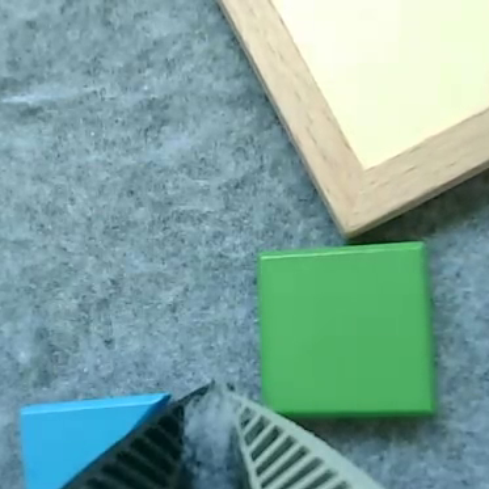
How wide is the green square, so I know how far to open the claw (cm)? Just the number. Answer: 3.4
